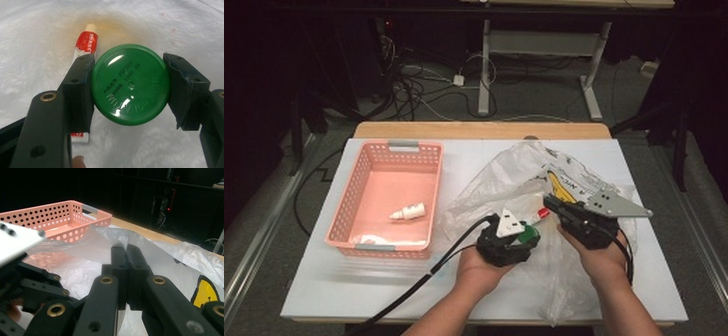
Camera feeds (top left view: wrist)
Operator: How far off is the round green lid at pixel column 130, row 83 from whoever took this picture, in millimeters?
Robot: Roughly 82 mm
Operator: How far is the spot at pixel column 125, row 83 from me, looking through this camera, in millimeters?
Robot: Roughly 82 mm
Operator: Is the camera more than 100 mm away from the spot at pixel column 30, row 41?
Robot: Yep
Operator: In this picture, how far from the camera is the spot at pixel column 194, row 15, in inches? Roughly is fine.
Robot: Roughly 10 in
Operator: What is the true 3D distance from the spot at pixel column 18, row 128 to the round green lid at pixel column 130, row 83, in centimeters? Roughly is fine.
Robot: Roughly 5 cm
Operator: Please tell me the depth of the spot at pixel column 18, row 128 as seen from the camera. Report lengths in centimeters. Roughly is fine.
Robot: Roughly 6 cm
